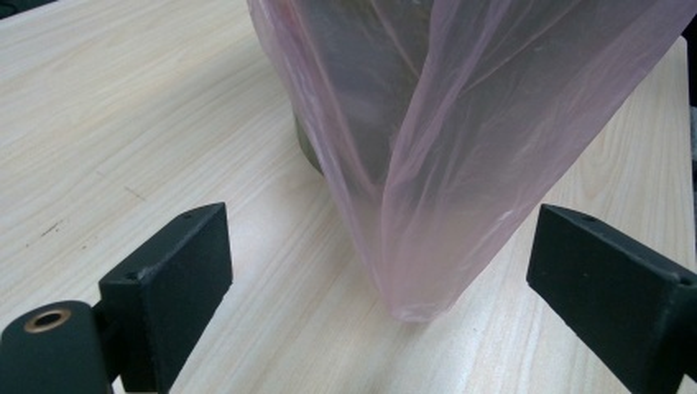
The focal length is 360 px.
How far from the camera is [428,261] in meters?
0.156

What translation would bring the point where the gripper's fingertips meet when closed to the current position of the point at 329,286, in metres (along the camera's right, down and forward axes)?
(-0.020, 0.042, 0.085)

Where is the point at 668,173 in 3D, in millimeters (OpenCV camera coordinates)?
(251, -19, 278)

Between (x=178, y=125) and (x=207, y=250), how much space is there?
21.6cm

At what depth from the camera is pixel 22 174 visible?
0.229m

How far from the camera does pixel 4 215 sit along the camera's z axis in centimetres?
20.9

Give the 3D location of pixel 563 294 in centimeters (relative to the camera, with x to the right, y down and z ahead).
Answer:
(5.2, 2.4, 8.7)

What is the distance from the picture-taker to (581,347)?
0.187 m

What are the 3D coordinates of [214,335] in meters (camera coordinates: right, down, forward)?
(-0.067, 0.069, 0.177)

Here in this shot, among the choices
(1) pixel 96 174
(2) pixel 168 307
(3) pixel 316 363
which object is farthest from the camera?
(1) pixel 96 174

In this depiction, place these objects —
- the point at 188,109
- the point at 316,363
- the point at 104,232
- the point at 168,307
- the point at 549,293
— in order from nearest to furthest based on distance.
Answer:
the point at 168,307 → the point at 549,293 → the point at 316,363 → the point at 104,232 → the point at 188,109

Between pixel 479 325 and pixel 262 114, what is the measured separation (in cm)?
21.5

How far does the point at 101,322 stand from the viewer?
63mm

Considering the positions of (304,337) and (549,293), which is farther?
(304,337)

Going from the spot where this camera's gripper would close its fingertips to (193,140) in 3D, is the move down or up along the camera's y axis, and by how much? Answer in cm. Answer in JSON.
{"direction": "up", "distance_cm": 4.9}

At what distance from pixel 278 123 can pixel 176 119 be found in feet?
0.254

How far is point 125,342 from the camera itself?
6.3 centimetres

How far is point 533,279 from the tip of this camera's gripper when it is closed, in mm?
47

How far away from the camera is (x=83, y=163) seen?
0.239 m

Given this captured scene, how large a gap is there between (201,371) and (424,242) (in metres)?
0.121

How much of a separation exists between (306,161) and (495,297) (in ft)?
0.492

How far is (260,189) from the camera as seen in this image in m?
0.236

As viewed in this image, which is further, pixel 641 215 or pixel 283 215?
pixel 641 215

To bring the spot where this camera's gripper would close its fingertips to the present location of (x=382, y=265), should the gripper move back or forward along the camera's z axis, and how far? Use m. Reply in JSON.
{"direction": "forward", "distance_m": 0.045}

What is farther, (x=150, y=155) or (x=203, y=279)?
(x=150, y=155)

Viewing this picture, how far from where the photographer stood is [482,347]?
184mm

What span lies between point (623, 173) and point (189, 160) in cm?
32.4
